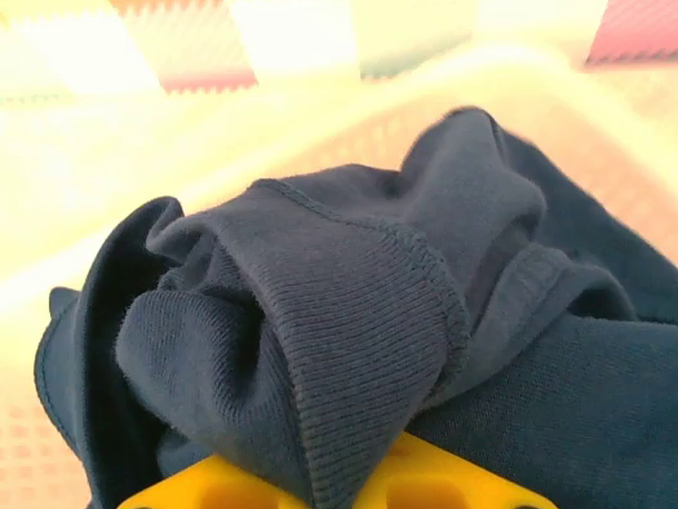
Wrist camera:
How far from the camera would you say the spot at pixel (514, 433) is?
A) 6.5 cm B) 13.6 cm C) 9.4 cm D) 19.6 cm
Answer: C)
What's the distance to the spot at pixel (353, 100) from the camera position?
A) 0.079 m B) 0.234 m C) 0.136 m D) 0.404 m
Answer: D)
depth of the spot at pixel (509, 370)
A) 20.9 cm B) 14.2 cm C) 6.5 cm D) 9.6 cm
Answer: D)
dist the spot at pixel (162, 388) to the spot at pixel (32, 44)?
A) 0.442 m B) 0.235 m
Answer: A)
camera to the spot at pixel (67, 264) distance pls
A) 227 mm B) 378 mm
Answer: B)
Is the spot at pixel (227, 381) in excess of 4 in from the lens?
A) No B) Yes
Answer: A)
